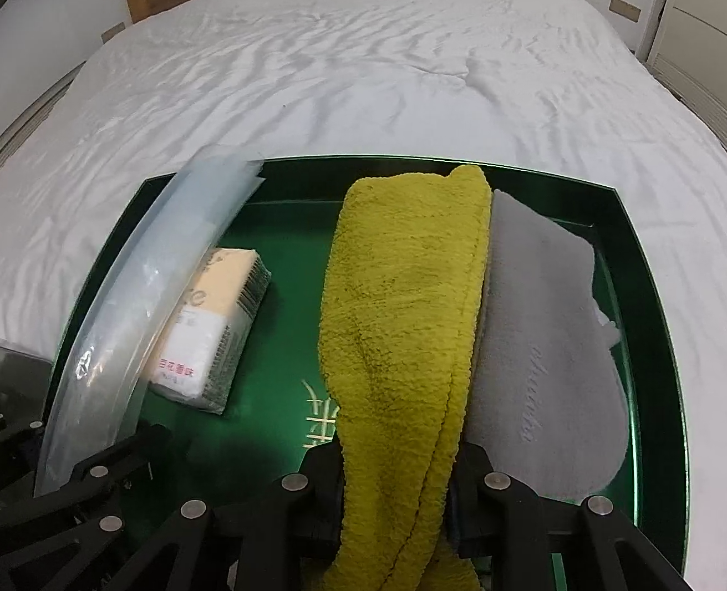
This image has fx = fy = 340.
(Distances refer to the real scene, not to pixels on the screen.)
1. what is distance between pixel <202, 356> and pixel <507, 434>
It's about 107 mm.
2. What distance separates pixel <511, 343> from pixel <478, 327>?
They're about 10 mm apart.
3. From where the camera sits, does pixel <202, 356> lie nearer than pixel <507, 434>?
no
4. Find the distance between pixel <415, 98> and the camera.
The camera is 250 mm from pixel <415, 98>.
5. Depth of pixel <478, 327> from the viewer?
94 mm.
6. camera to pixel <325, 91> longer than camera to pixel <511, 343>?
yes
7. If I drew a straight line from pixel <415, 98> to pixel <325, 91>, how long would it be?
Close to 79 mm.
